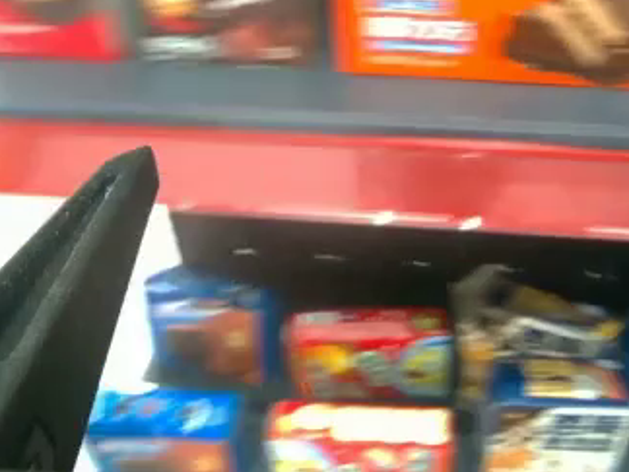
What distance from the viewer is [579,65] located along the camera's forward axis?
11.46 inches

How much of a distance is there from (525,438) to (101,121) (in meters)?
0.35

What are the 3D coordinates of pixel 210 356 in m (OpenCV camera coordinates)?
(-0.098, 0.115, 0.620)

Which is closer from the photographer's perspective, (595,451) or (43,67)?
(43,67)

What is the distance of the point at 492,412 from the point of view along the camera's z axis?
17.50 inches

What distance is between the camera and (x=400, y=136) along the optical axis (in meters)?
0.28

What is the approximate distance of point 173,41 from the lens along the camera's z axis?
324mm

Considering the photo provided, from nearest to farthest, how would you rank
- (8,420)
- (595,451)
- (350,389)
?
(8,420)
(595,451)
(350,389)

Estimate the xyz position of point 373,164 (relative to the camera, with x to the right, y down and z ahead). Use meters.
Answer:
(0.026, -0.032, 0.280)

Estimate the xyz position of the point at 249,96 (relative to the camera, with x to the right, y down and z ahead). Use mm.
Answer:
(-31, -67, 305)

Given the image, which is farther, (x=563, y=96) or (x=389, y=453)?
(x=389, y=453)

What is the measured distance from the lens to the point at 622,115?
0.923 feet

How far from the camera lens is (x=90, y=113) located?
304 mm

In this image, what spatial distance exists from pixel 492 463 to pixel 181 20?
37.9 cm

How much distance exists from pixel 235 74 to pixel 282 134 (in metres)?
0.05

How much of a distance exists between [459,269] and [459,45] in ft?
0.95

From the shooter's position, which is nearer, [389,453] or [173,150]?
[173,150]

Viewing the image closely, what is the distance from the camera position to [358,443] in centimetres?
49.2

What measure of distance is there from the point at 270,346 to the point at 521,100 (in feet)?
1.23

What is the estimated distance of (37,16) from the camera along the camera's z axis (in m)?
0.33

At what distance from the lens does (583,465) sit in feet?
1.51

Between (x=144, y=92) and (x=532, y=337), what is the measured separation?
0.33 metres

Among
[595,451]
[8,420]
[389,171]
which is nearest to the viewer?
[8,420]
